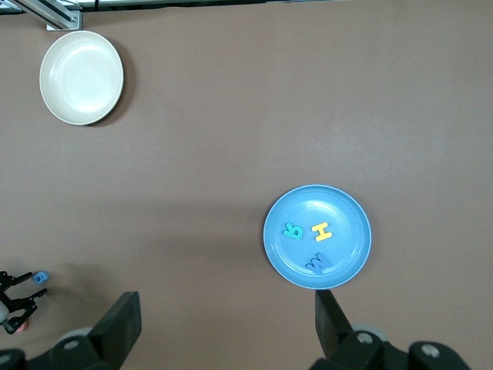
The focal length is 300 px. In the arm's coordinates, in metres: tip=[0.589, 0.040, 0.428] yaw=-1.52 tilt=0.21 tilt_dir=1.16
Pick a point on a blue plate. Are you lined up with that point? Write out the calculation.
Blue plate: pixel (347, 219)
Where the gripper would land: (282, 212)
Offset right in the picture: about 0.120 m
Offset up in the picture: about -0.013 m
Picture right, in the arm's axes = (cos(yaw), sin(yaw)) = (cos(-1.52), sin(-1.52)) = (0.051, -0.999)
Picture up, in the arm's axes = (-sin(yaw), cos(yaw)) = (0.999, 0.051)
Move = offset right * picture right + offset up * picture up = 0.120 * (0.051, -0.999) + (-0.013) * (0.999, 0.051) = (-0.007, -0.121) m
New position = tip + move = (0.589, 0.040) + (-0.007, -0.121) = (0.582, -0.081) m
Length of the move = sqrt((-0.007)^2 + (-0.121)^2) = 0.121 m
Lined up (within 0.02 m)? 0.121 >= 0.02, so no
